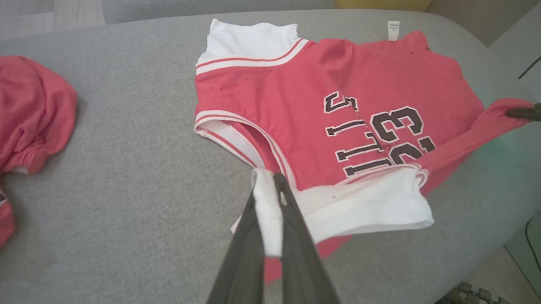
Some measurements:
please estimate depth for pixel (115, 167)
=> around 18.8 centimeters
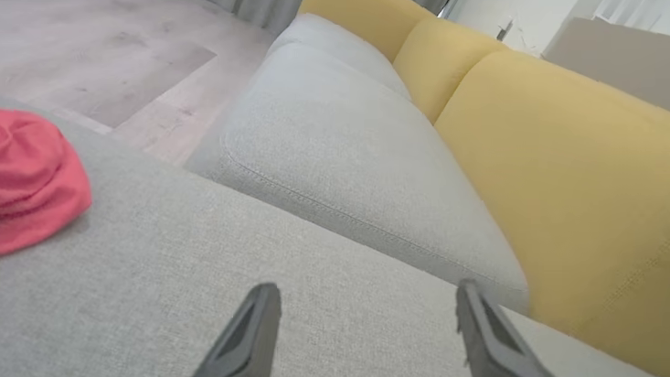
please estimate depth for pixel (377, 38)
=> around 278.3 centimeters
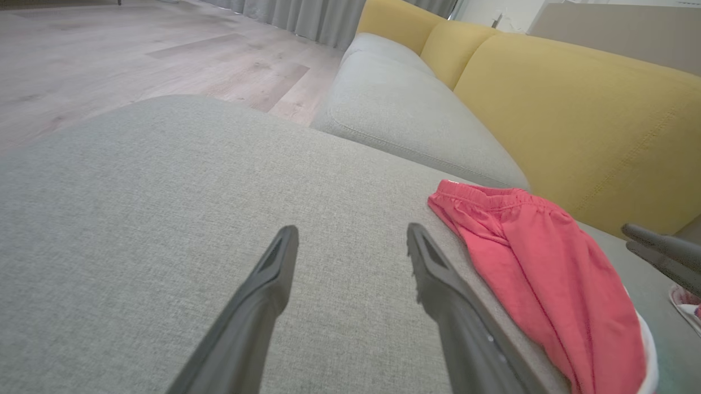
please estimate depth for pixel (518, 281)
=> around 23.2 centimeters
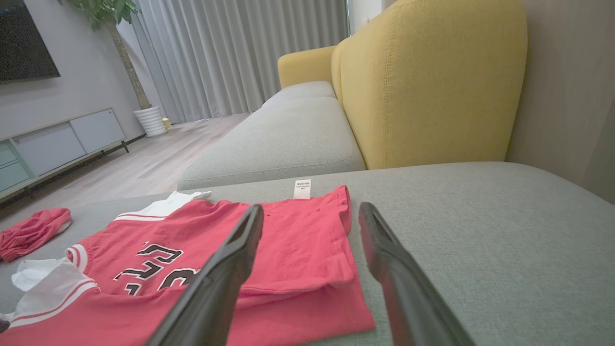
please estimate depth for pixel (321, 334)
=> around 18.8 centimeters
